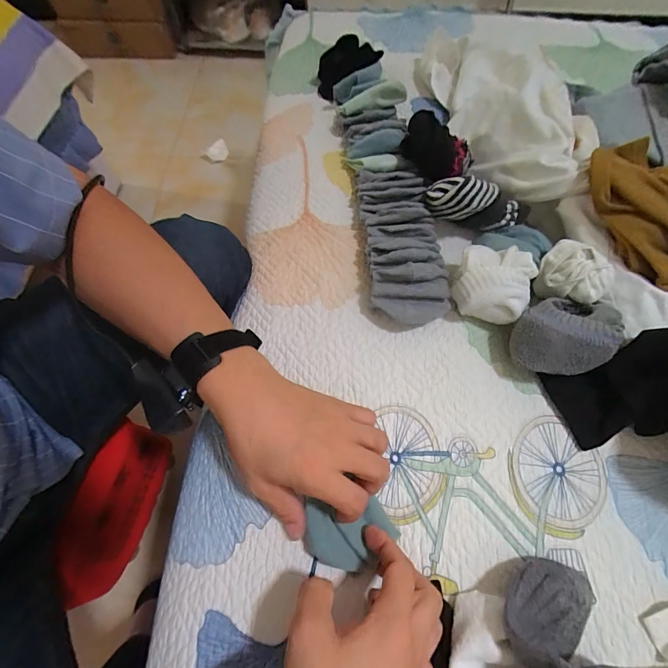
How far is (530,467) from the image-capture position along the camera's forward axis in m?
0.364

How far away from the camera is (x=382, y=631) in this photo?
0.790ft

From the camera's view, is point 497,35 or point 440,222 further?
point 497,35

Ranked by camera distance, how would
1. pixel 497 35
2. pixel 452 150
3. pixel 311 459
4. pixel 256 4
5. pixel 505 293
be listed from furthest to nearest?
pixel 256 4, pixel 497 35, pixel 452 150, pixel 505 293, pixel 311 459

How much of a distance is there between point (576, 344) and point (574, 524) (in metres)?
0.172

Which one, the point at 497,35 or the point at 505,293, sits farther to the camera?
the point at 497,35

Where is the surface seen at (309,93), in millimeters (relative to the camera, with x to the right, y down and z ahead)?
(-41, -407, 606)

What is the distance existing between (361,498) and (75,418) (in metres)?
0.380

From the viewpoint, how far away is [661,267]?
14.86 inches

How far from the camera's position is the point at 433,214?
46.1 cm

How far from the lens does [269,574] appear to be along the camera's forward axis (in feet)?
1.071

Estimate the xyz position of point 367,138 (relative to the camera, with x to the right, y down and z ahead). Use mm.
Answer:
(47, -277, 506)

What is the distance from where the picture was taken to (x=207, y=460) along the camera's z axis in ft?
1.227

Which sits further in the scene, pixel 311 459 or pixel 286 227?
pixel 286 227

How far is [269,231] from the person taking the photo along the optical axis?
0.489m

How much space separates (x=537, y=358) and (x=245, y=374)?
11.40 inches

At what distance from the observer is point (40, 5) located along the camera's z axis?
1.427 m

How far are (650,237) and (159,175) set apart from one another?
4.218 feet

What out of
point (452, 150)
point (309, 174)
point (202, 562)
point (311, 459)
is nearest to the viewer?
point (311, 459)

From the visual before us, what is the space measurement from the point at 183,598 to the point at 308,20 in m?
0.938

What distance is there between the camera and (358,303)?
0.435m

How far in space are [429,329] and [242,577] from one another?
1.039 feet

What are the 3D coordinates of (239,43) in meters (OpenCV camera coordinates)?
(-0.372, -1.140, 1.407)
